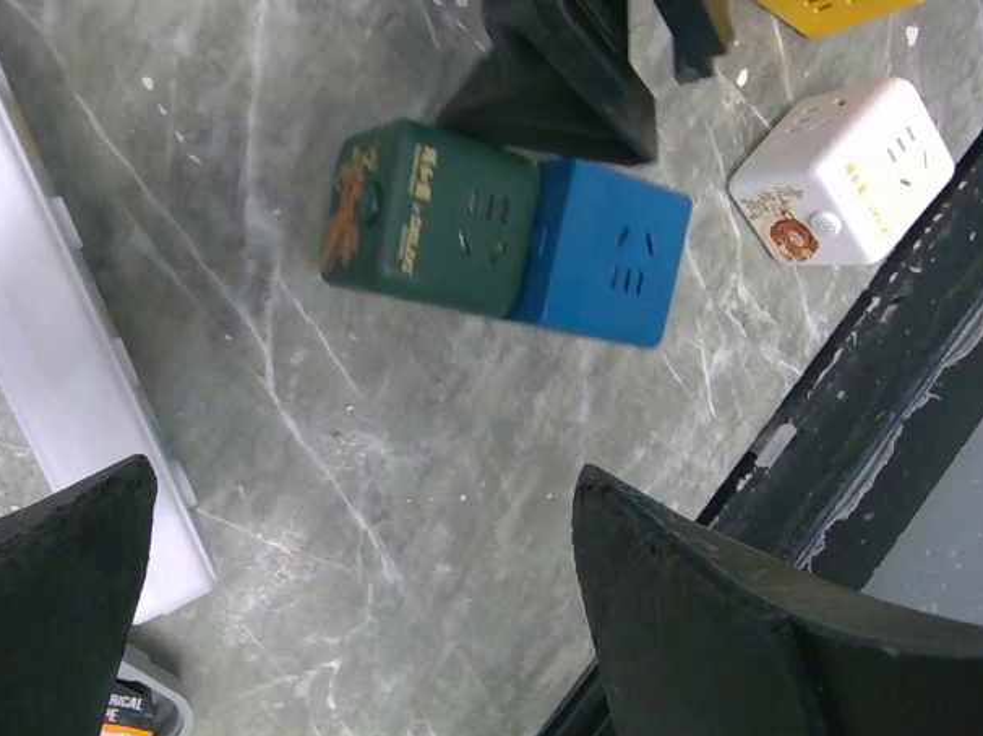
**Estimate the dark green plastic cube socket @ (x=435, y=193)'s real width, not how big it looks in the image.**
7.4 centimetres

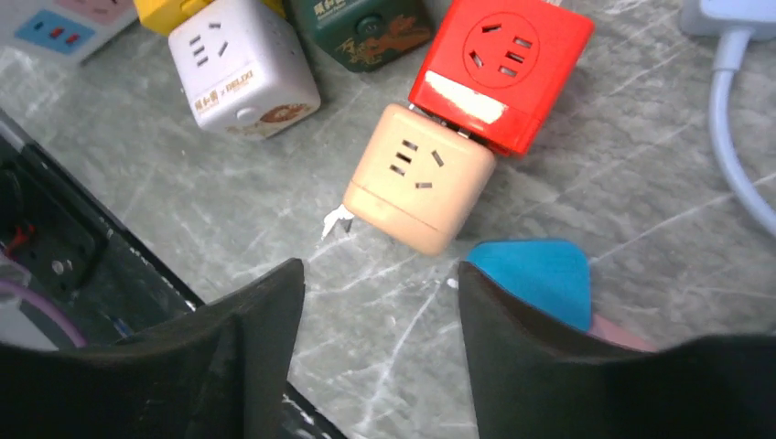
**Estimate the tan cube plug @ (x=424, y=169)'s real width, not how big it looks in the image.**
5.6 centimetres

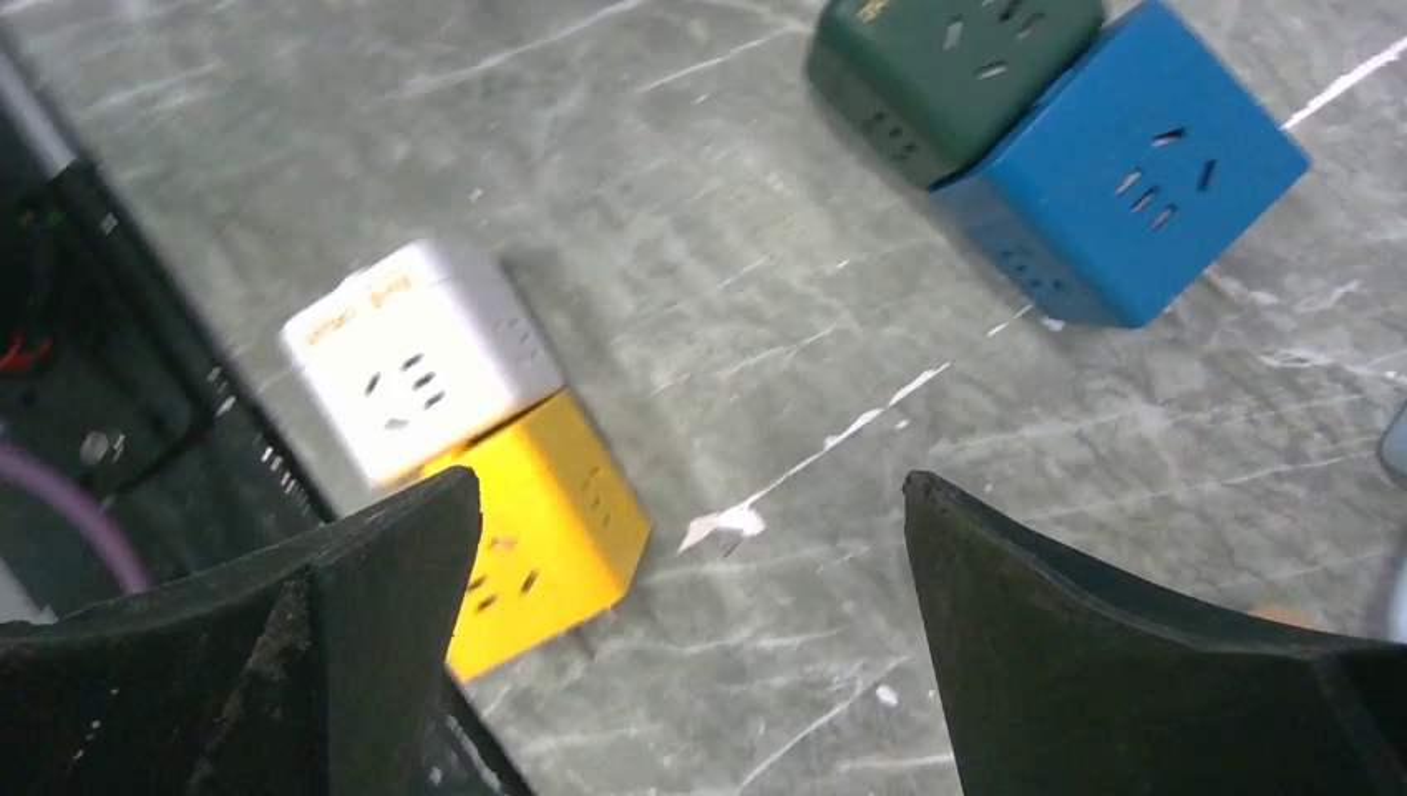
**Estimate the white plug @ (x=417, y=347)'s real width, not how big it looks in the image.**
7.1 centimetres

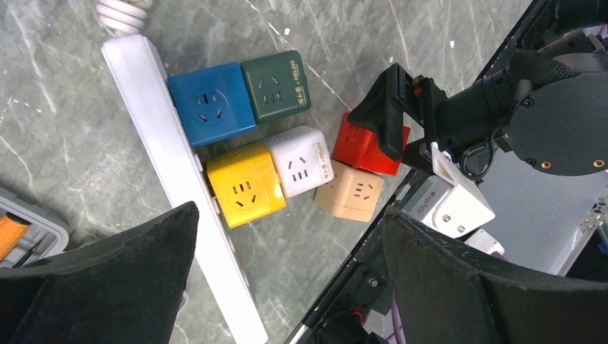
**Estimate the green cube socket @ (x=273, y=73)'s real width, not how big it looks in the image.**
5.5 centimetres

